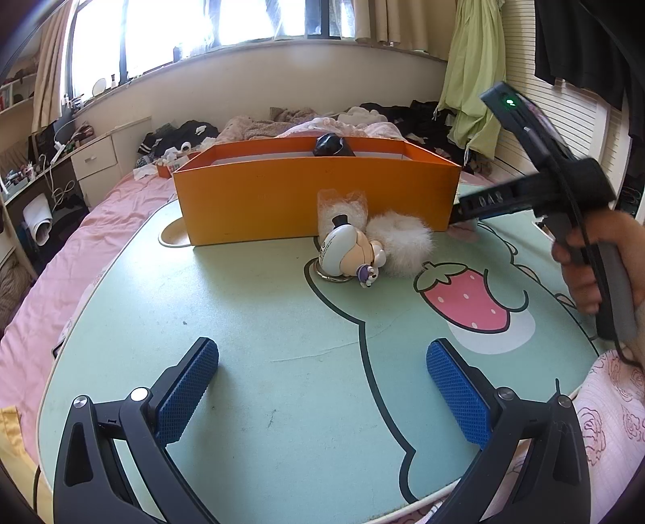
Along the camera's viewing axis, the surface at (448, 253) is 19.1cm out.
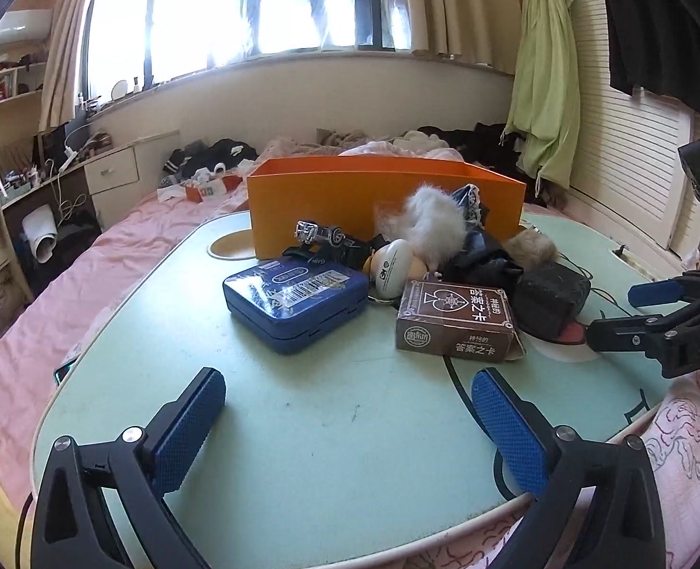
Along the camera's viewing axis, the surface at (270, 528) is 8.1cm out.
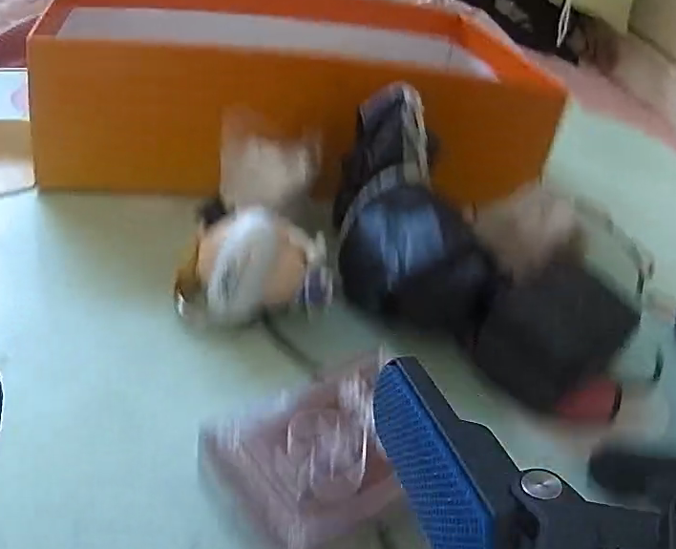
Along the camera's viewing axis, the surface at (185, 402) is 16.6cm out.
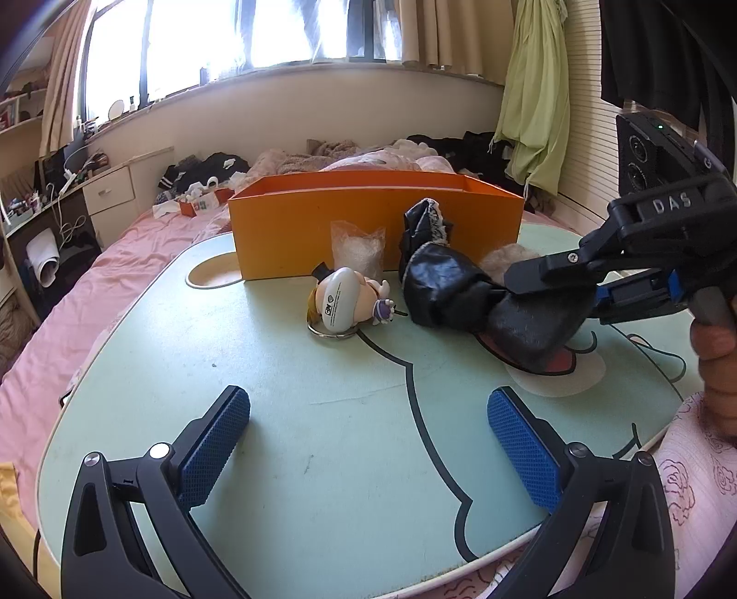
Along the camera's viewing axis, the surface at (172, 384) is 12.8cm out.
